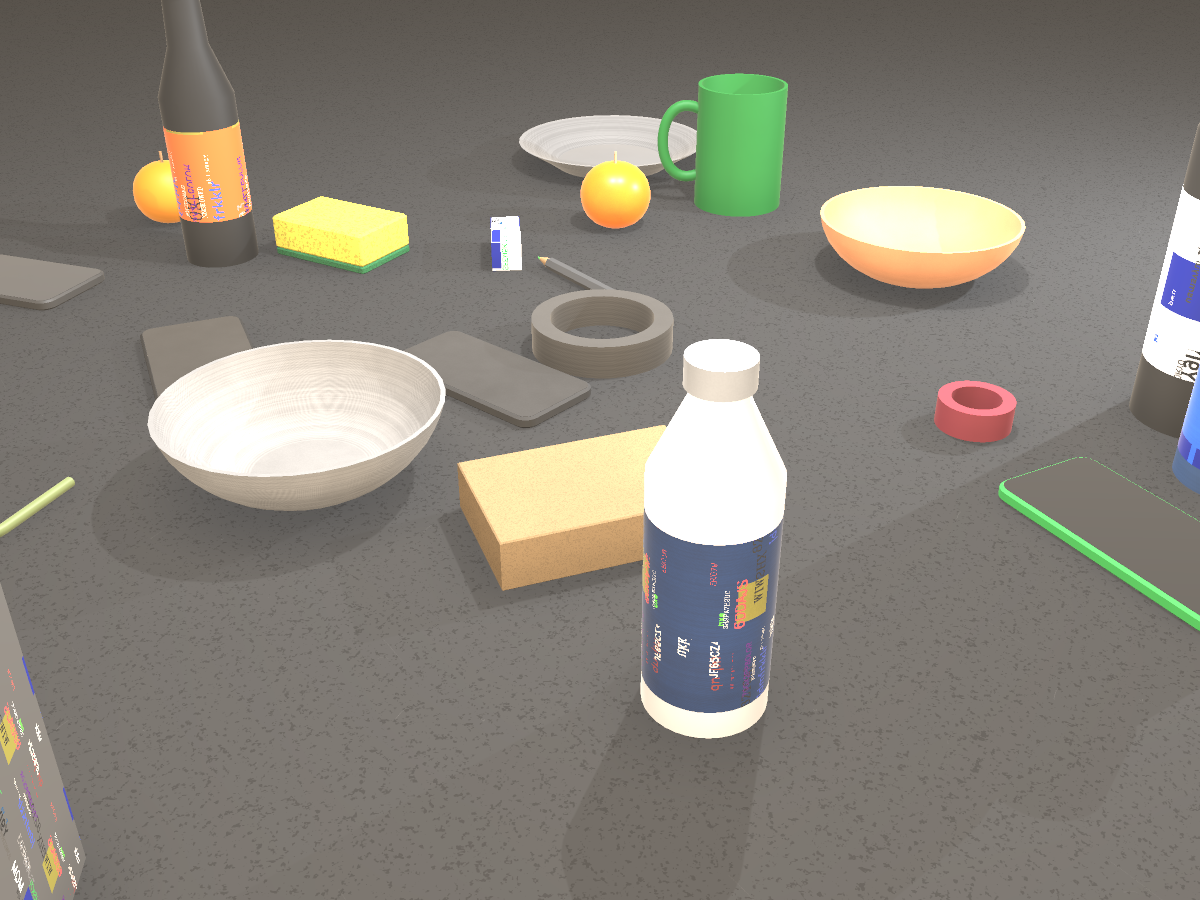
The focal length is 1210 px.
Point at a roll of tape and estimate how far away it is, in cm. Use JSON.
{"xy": [602, 352], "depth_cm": 83.4}
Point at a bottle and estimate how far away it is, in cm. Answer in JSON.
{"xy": [711, 550], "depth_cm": 48.7}
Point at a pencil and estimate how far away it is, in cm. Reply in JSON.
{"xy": [572, 274], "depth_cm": 98.9}
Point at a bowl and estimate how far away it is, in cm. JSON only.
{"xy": [298, 422], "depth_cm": 77.1}
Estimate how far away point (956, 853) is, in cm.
48.1
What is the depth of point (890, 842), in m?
0.49
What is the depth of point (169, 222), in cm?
111.3
